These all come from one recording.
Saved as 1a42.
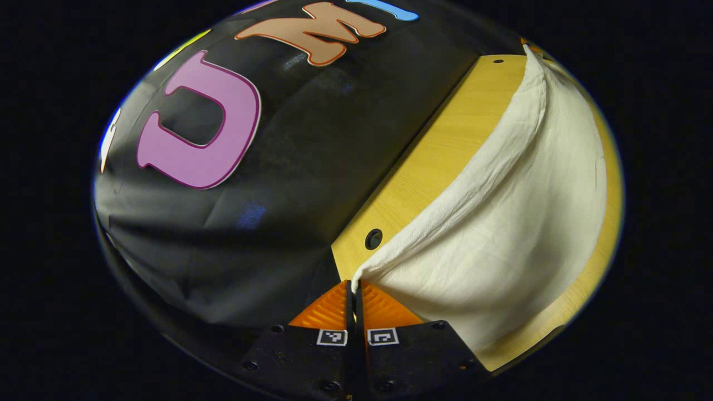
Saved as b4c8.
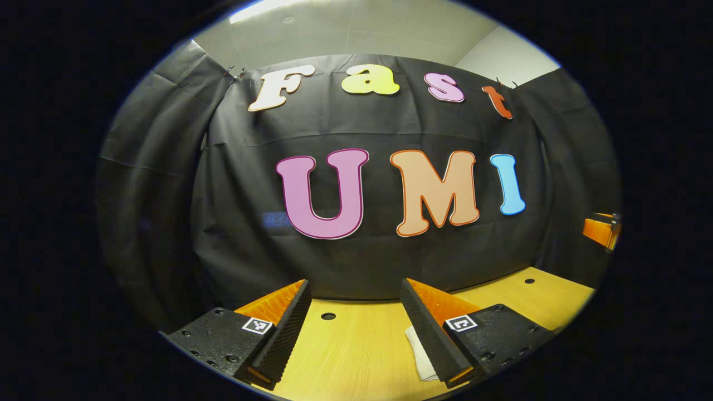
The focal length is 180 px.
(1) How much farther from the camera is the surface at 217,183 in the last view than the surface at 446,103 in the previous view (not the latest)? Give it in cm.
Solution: 9.8 cm.
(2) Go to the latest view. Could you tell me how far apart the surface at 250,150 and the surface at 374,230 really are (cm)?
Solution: ~53.2 cm.
